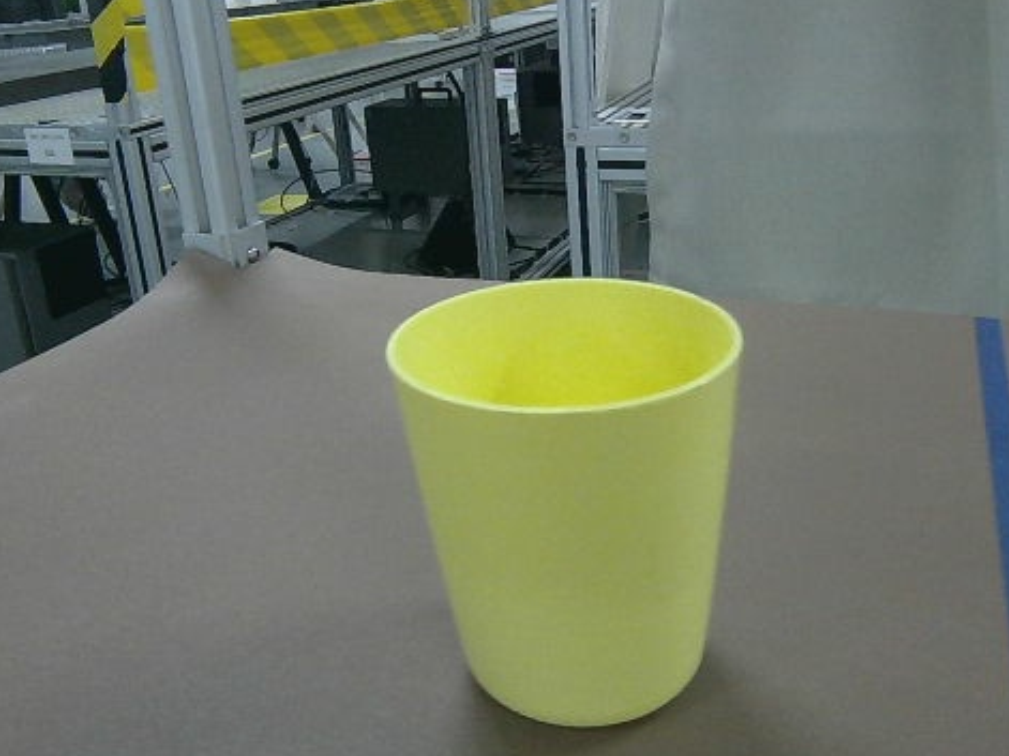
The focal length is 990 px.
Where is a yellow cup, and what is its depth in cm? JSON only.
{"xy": [590, 450], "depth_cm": 18.3}
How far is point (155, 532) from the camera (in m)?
0.317
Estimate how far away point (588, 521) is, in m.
0.191
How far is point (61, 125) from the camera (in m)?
1.341
